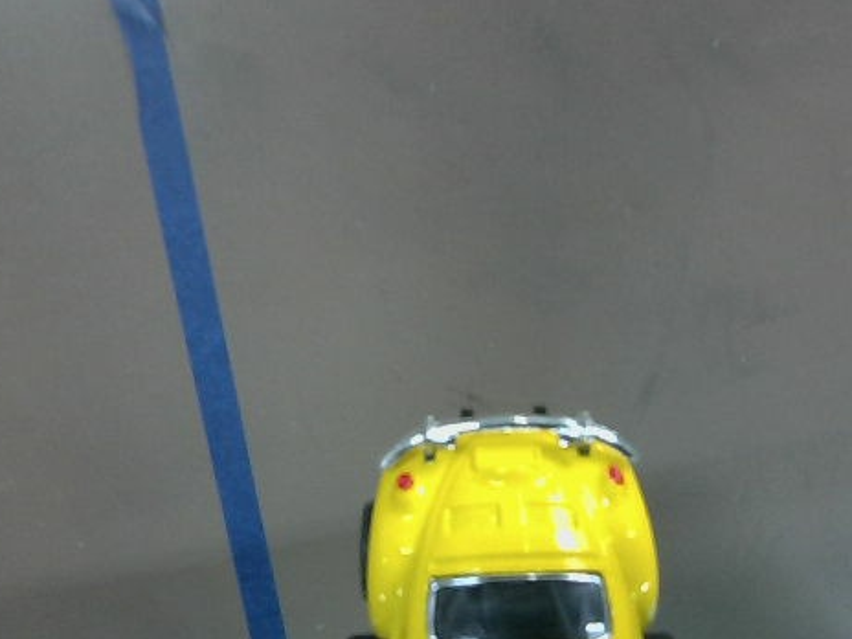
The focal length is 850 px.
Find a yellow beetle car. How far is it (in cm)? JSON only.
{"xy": [509, 573], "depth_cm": 12.2}
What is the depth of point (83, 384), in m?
0.24
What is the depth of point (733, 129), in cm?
23.5
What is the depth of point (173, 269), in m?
0.23
